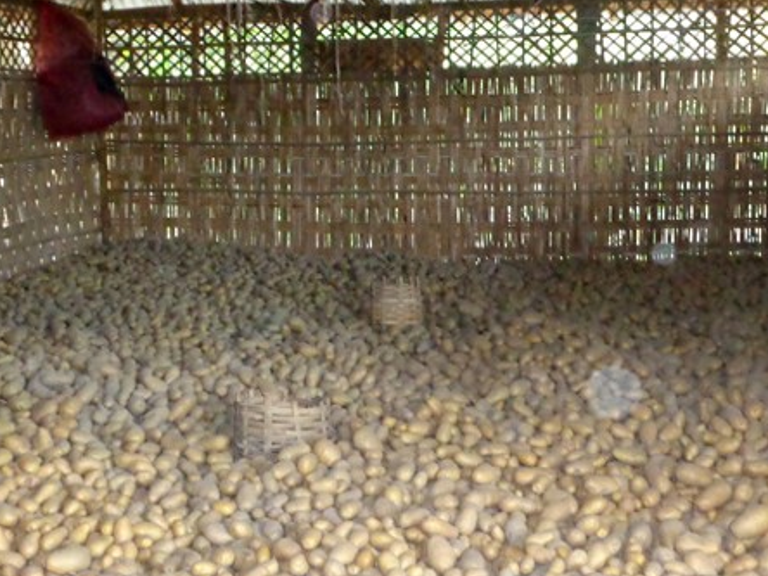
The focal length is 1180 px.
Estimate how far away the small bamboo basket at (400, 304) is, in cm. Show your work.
Endpoints: (371, 304), (424, 305)
True span ≈ 19.7 cm
Apparent span = √((424 − 371)² + (305 − 304)²) = 53 px
Depth = focal length × true span / apparent span = 1180 × 19.7 / 53 = 438.6 cm
